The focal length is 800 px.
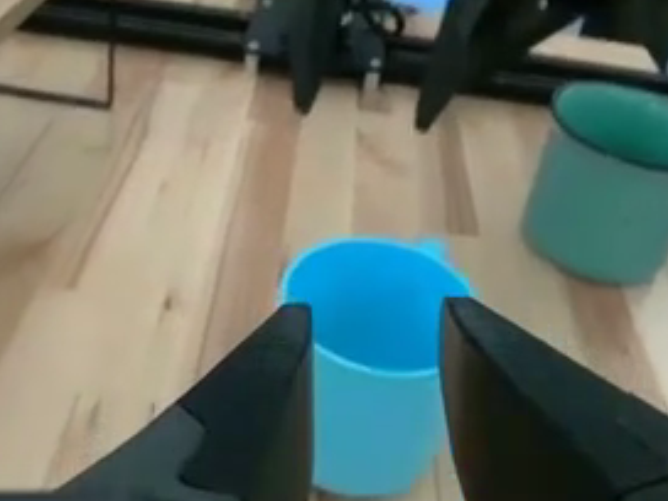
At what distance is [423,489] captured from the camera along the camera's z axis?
0.377 meters

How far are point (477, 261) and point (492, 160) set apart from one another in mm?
137

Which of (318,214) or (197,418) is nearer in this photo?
(197,418)

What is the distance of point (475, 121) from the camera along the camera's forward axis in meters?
0.682

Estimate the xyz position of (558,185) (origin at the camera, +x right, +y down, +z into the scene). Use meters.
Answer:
(0.140, -0.042, 0.505)

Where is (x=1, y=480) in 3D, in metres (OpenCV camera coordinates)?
(-0.144, 0.099, 0.343)

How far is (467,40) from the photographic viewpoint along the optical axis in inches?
11.98

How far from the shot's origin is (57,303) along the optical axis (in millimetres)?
431

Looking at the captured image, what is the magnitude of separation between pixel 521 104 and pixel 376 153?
0.603ft

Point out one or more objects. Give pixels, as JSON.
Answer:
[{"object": "blue mug", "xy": [367, 362]}]

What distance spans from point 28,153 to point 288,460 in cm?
51.5

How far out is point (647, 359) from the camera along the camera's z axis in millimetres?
475

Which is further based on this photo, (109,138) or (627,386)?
(109,138)

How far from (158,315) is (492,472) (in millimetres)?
368

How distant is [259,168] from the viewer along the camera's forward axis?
57.2 cm

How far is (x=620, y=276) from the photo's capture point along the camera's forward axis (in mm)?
518

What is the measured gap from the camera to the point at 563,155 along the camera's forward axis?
0.493 m

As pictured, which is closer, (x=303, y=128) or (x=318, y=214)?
(x=318, y=214)
